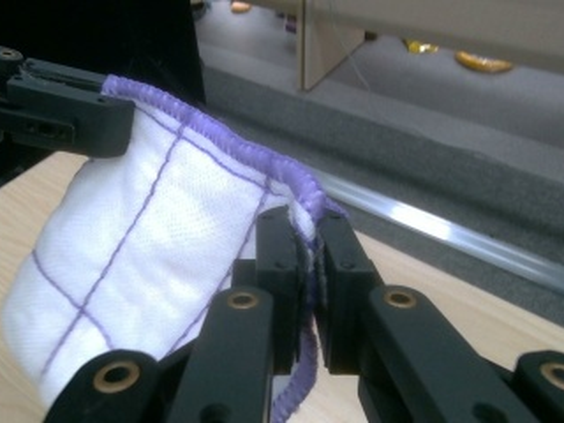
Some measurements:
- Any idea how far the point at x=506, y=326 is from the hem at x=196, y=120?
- 36.2 cm
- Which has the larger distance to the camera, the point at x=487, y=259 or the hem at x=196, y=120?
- The point at x=487, y=259
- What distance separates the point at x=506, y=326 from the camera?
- 36.5 cm
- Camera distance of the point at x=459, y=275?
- 113.3 cm
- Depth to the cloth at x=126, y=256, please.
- 12.2 cm
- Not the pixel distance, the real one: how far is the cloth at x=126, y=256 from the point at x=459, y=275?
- 116.9 cm
